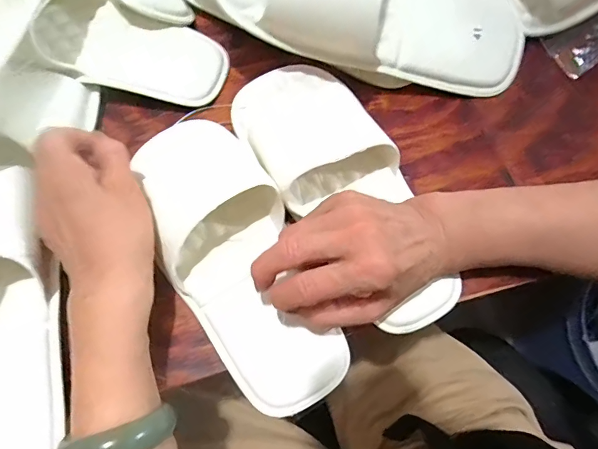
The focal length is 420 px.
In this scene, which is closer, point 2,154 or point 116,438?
point 116,438

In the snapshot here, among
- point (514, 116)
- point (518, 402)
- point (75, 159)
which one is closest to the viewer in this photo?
point (75, 159)

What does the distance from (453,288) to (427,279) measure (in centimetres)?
4.5

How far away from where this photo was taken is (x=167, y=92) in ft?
1.20

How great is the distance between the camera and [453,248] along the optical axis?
27.4 cm

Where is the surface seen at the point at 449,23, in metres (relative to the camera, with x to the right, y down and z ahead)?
(0.136, -0.182, 0.385)

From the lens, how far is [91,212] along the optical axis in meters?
0.25

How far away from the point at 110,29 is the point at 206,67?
8.9 cm

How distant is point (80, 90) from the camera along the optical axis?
35.1cm

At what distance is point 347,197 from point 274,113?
4.85 inches

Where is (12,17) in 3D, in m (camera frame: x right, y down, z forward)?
(-0.206, -0.148, 0.305)

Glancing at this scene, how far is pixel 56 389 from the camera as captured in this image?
281mm

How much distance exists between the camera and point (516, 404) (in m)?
0.44

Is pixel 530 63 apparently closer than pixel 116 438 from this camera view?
No

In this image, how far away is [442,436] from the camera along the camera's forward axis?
363 mm

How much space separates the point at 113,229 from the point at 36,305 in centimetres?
9.8

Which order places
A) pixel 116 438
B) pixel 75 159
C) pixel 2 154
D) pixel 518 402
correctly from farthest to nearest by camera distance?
pixel 518 402
pixel 2 154
pixel 75 159
pixel 116 438

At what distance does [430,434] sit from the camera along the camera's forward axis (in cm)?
36.5

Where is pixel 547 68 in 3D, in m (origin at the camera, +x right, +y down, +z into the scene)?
(0.219, -0.137, 0.374)

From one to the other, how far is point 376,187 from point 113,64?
0.25m

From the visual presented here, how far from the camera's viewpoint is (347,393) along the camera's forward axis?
47.0 cm

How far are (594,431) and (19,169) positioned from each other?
62.5 cm
